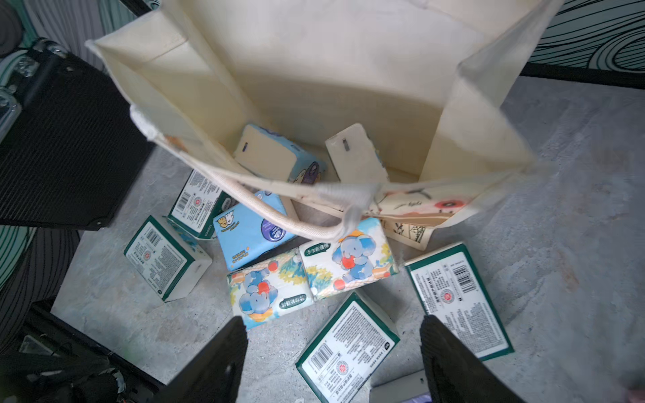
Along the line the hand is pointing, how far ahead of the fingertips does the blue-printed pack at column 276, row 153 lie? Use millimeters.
Approximately 254 mm.
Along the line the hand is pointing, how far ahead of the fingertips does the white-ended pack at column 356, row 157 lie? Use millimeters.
Approximately 201 mm.
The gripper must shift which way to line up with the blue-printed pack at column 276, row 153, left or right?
Confirmed: left.
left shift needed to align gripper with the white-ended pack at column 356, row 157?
no
